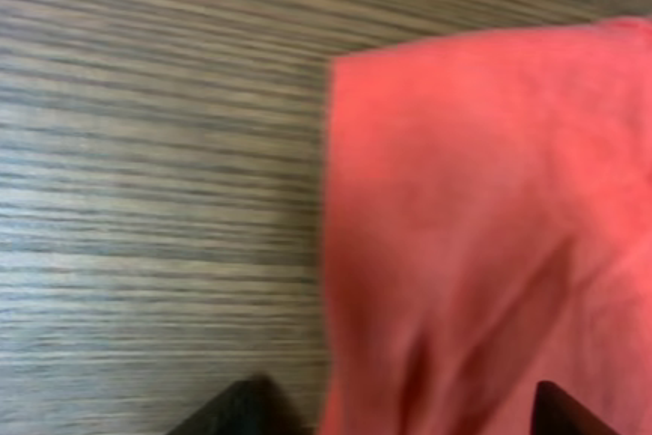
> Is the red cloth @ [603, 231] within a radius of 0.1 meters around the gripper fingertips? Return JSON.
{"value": true}
